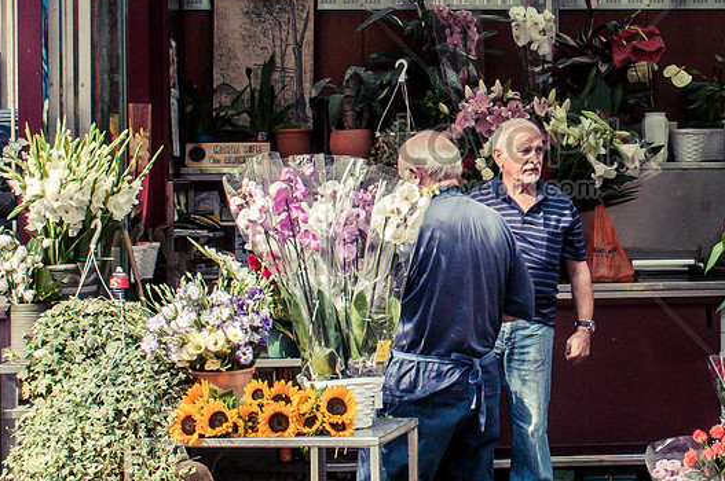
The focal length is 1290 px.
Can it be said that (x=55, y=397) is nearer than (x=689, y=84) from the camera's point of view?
Yes

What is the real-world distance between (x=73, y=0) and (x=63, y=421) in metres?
2.41

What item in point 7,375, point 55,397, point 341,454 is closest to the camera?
point 55,397

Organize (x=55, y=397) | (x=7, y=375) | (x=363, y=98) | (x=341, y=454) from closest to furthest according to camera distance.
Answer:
1. (x=55, y=397)
2. (x=7, y=375)
3. (x=341, y=454)
4. (x=363, y=98)

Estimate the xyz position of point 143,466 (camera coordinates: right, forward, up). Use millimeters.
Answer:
(-676, 4203, -706)

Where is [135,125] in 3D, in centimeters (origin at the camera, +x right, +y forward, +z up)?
(-121, 709, 62)

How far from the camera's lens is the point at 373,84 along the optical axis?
7461 millimetres

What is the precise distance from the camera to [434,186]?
4585 mm

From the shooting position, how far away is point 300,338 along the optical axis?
472 centimetres

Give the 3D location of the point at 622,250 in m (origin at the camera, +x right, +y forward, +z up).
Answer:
(1.38, 6.76, -0.06)

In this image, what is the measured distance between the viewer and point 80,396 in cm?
424

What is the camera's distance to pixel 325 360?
4.66 metres

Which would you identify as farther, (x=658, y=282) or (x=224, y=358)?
(x=658, y=282)

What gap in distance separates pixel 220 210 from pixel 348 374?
3614mm

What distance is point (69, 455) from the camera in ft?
13.7

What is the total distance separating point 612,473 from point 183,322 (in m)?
2.90

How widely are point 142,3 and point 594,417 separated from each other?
334cm

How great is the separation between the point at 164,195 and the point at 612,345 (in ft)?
9.06

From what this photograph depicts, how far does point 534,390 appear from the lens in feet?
17.8

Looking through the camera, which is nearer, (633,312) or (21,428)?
(21,428)

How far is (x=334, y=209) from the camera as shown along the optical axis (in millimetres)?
4593

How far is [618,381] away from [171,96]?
3114 mm

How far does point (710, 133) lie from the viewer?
727 cm
